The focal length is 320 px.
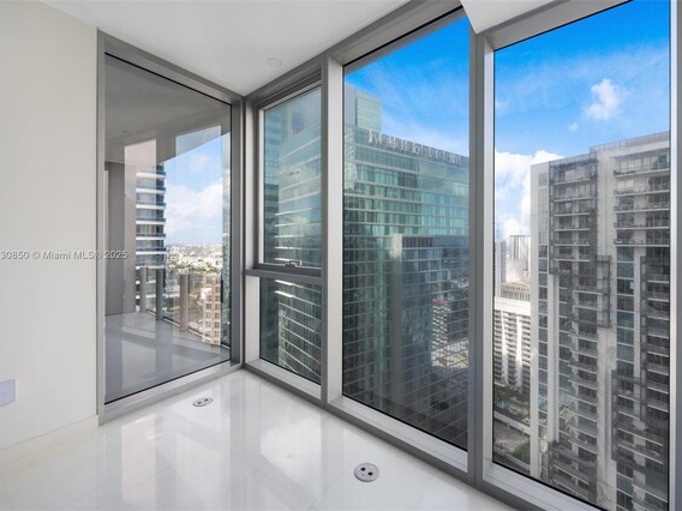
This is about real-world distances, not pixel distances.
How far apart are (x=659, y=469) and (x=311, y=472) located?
1421mm

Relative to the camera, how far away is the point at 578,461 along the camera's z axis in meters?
1.30

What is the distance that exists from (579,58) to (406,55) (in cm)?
95

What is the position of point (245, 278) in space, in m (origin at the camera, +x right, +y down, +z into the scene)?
(-0.83, 0.21, 2.87)

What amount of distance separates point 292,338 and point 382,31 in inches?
87.9

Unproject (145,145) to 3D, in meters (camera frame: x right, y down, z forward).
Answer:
(-1.39, -0.79, 2.36)

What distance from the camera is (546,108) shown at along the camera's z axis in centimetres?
137

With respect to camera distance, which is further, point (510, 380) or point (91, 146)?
point (91, 146)

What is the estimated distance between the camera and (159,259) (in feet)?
8.09

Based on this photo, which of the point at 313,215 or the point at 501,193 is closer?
the point at 501,193

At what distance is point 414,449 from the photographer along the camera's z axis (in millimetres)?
1675

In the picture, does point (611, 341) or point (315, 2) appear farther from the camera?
point (315, 2)

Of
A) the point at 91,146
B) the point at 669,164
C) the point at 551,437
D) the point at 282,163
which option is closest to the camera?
the point at 669,164

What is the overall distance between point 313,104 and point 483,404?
2274 millimetres

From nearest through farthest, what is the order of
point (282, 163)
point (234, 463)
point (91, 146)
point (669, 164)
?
point (669, 164)
point (234, 463)
point (91, 146)
point (282, 163)

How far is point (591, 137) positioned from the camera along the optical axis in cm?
125

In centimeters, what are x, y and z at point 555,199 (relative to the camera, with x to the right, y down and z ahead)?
(93, -24, 133)

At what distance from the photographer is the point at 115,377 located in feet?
7.39

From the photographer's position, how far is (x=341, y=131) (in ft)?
7.33

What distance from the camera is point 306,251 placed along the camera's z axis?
2477 mm

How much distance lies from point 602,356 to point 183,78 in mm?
3083

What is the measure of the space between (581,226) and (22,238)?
2678 mm

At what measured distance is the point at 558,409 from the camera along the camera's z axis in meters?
1.34
